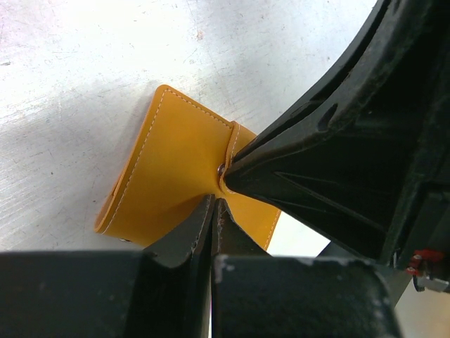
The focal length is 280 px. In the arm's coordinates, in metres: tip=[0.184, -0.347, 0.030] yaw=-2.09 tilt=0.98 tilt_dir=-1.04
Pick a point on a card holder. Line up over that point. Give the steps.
Card holder: pixel (176, 162)
Where the gripper would land: (198, 199)
Offset right in the picture ≈ -0.021 m
Offset up in the picture ≈ 0.023 m
Picture right, in the arm's axes = (cos(yaw), sin(yaw)) = (cos(-2.09), sin(-2.09)) = (-0.496, -0.868)
Picture up, in the arm's axes = (-sin(yaw), cos(yaw)) = (0.868, -0.496)
Move = offset right × picture right + offset up × picture up = -0.021 × (-0.496, -0.868) + 0.023 × (0.868, -0.496) = (0.030, 0.007) m
New position = tip + move = (0.184, -0.347) + (0.030, 0.007) = (0.214, -0.340) m
Distance to move = √(0.030² + 0.007²) = 0.031 m
Lined up before the move (within 0.02 m)? 0.031 ≥ 0.02, so no
